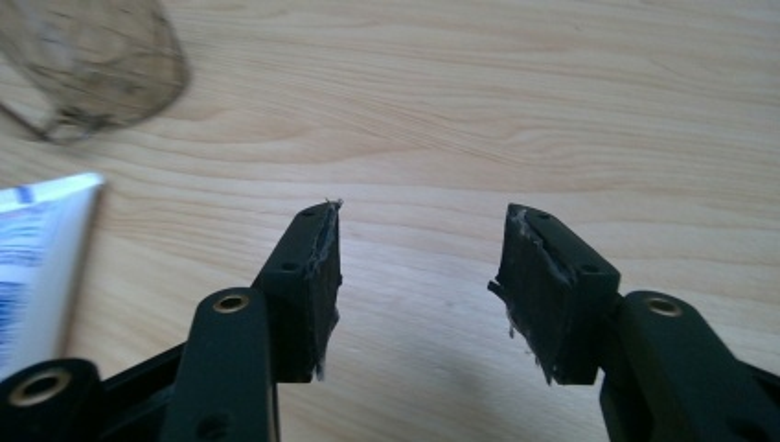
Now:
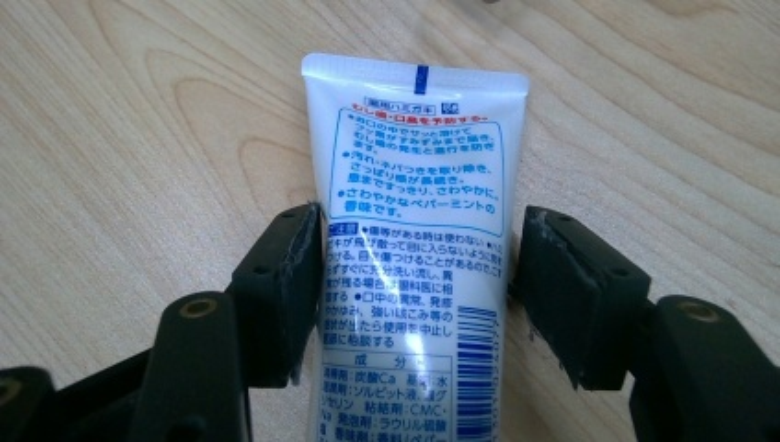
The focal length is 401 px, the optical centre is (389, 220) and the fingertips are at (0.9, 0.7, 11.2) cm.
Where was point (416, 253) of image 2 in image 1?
out of view
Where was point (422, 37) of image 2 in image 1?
[24, 170]
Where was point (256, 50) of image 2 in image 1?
out of view
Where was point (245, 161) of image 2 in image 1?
out of view
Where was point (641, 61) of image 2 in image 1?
[182, 146]
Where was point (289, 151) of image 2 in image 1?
out of view
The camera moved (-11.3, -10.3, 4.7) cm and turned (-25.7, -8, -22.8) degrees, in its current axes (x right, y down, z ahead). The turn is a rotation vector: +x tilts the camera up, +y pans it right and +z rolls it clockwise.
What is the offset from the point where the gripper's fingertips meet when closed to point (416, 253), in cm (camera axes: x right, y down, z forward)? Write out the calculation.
Same point in image 1: out of view, so can't triangulate
Depth by eye ≈ 8.4 cm
Right of the camera = (x − centre x) × depth / focal length = (416 − 389) × 8.4 / 401 = 0.6 cm
Down from the camera = (y − centre y) × depth / focal length = (253 − 220) × 8.4 / 401 = 0.7 cm
From the fingertips = (right, down, depth) − fingertips = (0.6, 0.7, 8.4) − (0.9, 0.7, 11.2) = (-0.3, 0.0, -2.8) cm
Between the fingers? maybe
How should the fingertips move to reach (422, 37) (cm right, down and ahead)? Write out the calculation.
Same point in image 1: (24, 170)
Lens distortion: small
Without the rotation = (24, 170) rotated by (25.7, 8, 22.8) degrees = (128, -175)
Parallax in x = 128 − 422 = -294 px
Pixels from centre = 128 − 389 = -261 px
Depth = (focal length × move right − pixels from centre × move ahead) / parallax = (401 × (-11.3) − (-261) × 4.7) / (-294) = (-4531.3 − (-1226.7)) / (-294) = -3304.6 / (-294) = 11.2 cm
Right of the camera = (x − centre x) × depth / focal length = (422 − 389) × 11.2 / 401 = 0.9 cm
Down from the camera = (y − centre y) × depth / focal length = (37 − 220) × 11.2 / 401 = -5.1 cm
From the fingertips = (right, down, depth) − fingertips = (0.9, -5.1, 11.2) − (0.9, 0.7, 11.2) = (0.0, -5.8, 0.0) cm
Between the fingers? no
